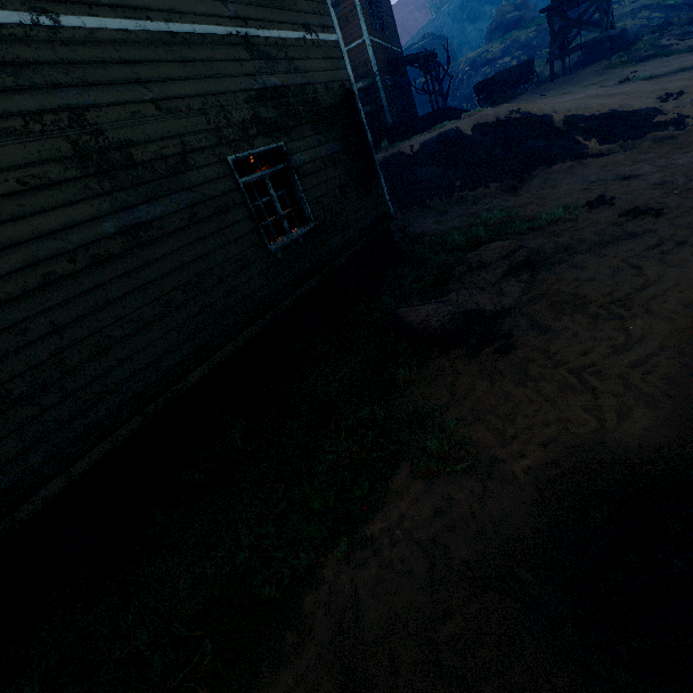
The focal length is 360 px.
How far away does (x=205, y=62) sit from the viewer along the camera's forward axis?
5226mm

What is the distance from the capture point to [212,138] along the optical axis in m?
5.27

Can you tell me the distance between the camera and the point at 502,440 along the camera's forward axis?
343cm

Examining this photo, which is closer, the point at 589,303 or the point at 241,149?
the point at 589,303

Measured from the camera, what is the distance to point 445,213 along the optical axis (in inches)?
487

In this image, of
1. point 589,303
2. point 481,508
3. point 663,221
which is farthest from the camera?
point 663,221

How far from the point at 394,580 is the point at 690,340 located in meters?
3.66

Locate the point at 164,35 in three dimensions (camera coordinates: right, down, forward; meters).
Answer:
(-2.41, -4.12, 4.72)

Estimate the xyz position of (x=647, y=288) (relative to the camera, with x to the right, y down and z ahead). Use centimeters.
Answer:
(380, -73, 466)

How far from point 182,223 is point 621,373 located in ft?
17.7

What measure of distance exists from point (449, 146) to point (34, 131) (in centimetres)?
1361

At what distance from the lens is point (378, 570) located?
279 centimetres

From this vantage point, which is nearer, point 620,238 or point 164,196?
point 164,196

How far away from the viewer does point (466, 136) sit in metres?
13.6

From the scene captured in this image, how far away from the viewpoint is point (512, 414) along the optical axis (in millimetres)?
3660

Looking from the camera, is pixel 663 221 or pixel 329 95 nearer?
pixel 663 221

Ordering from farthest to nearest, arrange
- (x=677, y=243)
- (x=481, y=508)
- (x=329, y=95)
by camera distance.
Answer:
(x=329, y=95), (x=677, y=243), (x=481, y=508)

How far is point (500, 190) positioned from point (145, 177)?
10.6 metres

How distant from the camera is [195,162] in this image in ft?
16.5

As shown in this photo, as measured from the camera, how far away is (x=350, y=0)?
1697cm

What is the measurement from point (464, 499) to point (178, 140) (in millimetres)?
5491

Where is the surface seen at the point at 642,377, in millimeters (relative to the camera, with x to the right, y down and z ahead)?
(2771, 290, 3474)

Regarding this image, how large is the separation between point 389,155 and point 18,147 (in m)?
14.5
